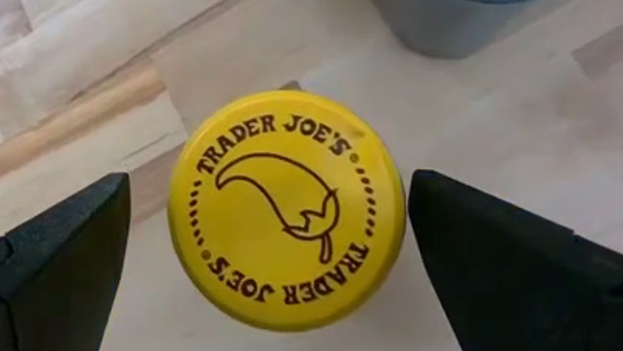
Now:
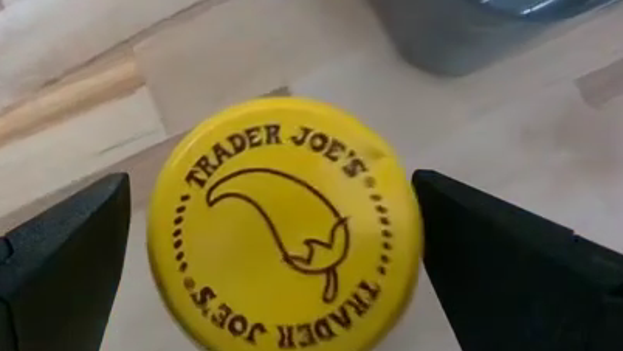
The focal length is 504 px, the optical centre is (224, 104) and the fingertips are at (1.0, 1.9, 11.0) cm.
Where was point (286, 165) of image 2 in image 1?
[281, 149]
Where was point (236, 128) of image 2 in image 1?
[236, 120]
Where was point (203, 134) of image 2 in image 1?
[209, 128]
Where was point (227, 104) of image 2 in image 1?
[230, 101]
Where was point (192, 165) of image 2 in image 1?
[202, 155]
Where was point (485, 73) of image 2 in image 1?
[482, 54]
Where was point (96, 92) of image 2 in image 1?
[121, 100]
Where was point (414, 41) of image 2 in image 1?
[411, 29]
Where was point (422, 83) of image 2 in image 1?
[425, 67]
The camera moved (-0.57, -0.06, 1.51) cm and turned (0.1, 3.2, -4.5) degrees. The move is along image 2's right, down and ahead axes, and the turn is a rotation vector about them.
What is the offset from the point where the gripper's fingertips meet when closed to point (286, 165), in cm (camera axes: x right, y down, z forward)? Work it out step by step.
Same point in image 1: (281, 149)
Lens distortion: small
With the camera's turn undone = (281, 149) rotated by (-0.1, -3.2, 4.5) degrees = (249, 153)
Shift in x = 249 - 286 = -37 px
Pixels from centre = 249 - 224 = 25 px
Depth = (focal length * move right - pixels from centre * move ahead) / shift = (504 * (-0.57) - 25 * 1.51) / (-37) = (-287.28 - 37.75) / (-37) = -325.03 / (-37) = 8.8 cm
Right of the camera = (x - centre x) * depth / focal length = (286 - 224) * 8.8 / 504 = 1.1 cm
Down from the camera = (y - centre y) * depth / focal length = (165 - 104) * 8.8 / 504 = 1.1 cm
Offset = (right, down, depth) - fingertips = (1.1, 1.1, 8.8) - (1.0, 1.9, 11.0) = (0.1, -0.8, -2.2) cm
Between the fingers? maybe
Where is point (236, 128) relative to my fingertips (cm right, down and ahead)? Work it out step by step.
Same point in image 1: (236, 120)
Lens distortion: small
With the camera's turn undone = (236, 120) rotated by (-0.1, -3.2, 4.5) degrees = (207, 121)
Shift in x = 207 - 236 = -29 px
Pixels from centre = 207 - 224 = -17 px
Depth = (focal length * move right - pixels from centre * move ahead) / shift = (504 * (-0.57) - (-17) * 1.51) / (-29) = (-287.28 - (-25.67)) / (-29) = -261.61 / (-29) = 9.0 cm
Right of the camera = (x - centre x) * depth / focal length = (236 - 224) * 9.0 / 504 = 0.2 cm
Down from the camera = (y - centre y) * depth / focal length = (128 - 104) * 9.0 / 504 = 0.4 cm
Offset = (right, down, depth) - fingertips = (0.2, 0.4, 9.0) - (1.0, 1.9, 11.0) = (-0.8, -1.5, -2.0) cm
Between the fingers? no
